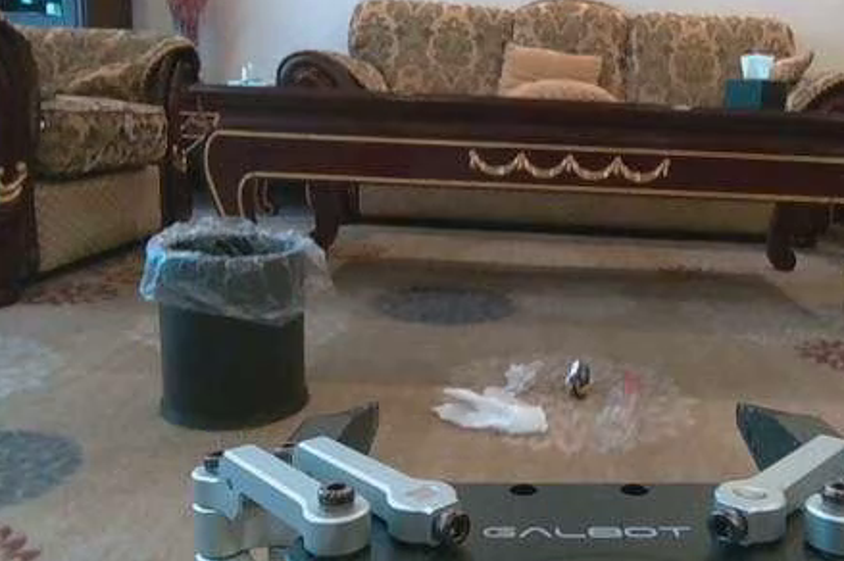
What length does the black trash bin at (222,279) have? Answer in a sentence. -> Along its longest axis, the black trash bin at (222,279) measures 34.5 centimeters.
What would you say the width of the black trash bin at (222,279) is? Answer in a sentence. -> The breadth of the black trash bin at (222,279) is about 20.4 centimeters.
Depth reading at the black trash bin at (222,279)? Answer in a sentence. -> From the lens, the black trash bin at (222,279) is about 107.7 centimeters away.
